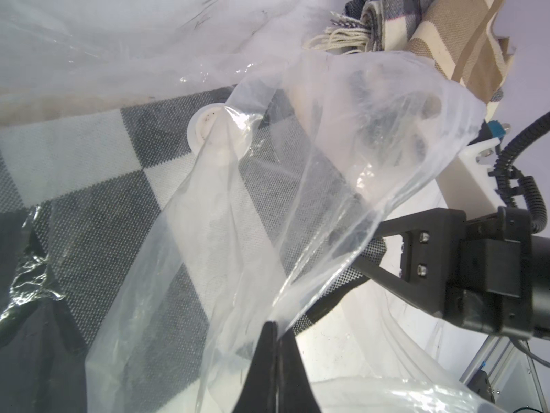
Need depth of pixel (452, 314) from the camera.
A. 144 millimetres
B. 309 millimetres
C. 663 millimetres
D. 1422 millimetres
A
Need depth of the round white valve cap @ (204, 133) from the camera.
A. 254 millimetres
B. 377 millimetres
A
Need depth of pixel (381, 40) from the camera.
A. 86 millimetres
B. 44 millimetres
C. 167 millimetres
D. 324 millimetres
D
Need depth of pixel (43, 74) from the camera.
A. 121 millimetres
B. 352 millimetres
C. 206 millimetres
C
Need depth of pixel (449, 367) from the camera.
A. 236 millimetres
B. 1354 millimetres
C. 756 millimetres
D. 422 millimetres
D
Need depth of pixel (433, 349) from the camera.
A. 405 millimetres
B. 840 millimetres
A
